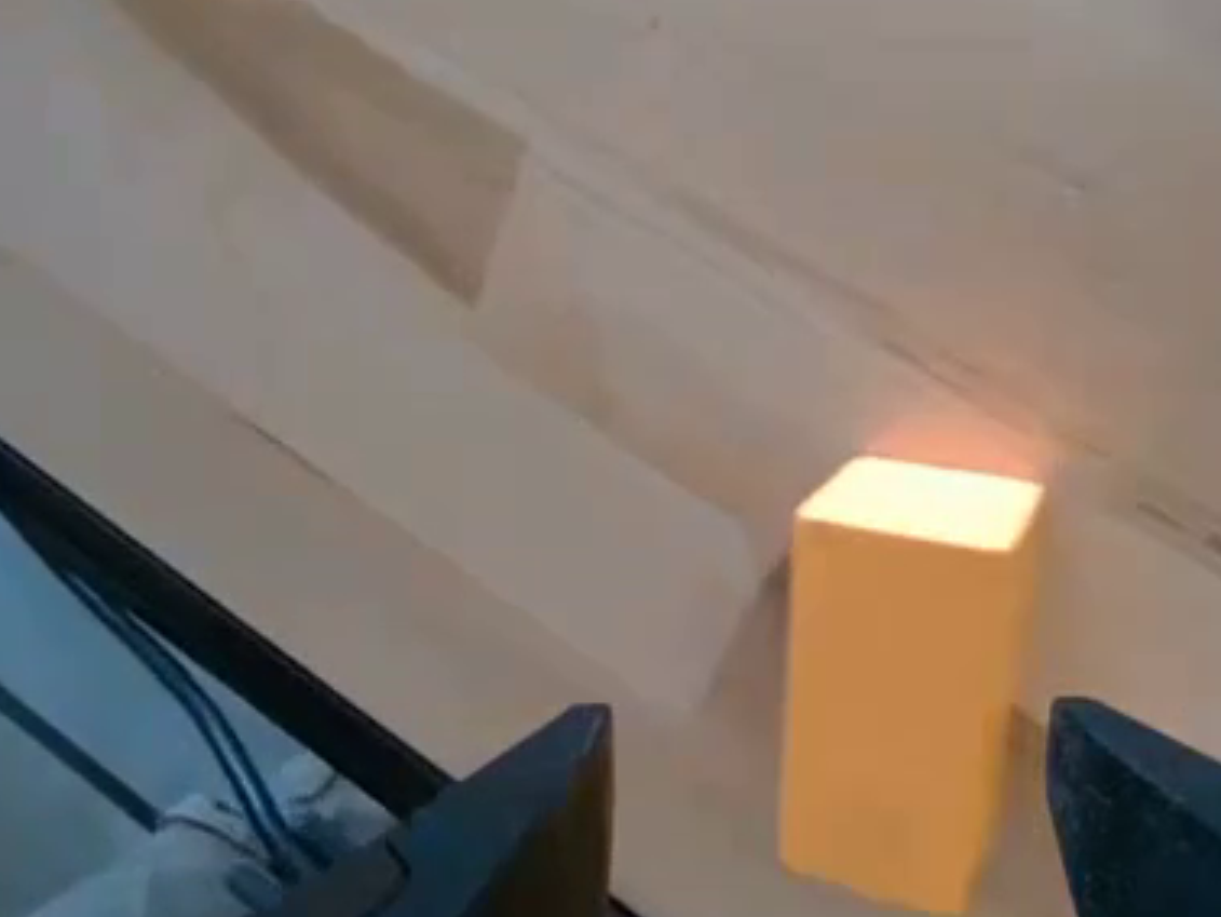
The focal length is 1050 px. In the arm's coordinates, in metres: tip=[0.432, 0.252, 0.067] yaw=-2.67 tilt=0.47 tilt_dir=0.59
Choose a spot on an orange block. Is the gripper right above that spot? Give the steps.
Orange block: at (921, 533)
Spot straight below the gripper: (946, 613)
Offset right in the image: about -0.004 m
Offset up in the image: about 0.010 m
Image right, in the arm's axes = (cos(yaw), sin(yaw)) = (cos(-2.67), sin(-2.67)) = (-0.891, -0.454)
Image up, in the arm's axes = (-sin(yaw), cos(yaw)) = (0.454, -0.891)
Move = offset right * image right + offset up * image up = -0.004 * (-0.891, -0.454) + 0.010 * (0.454, -0.891) = (0.008, -0.007) m
New position = tip + move = (0.432, 0.252) + (0.008, -0.007) = (0.440, 0.245) m
Distance to move = sqrt(0.008^2 + (-0.007)^2) = 0.011 m
Lined up (within 0.02 m)? 0.011 < 0.02, so yes
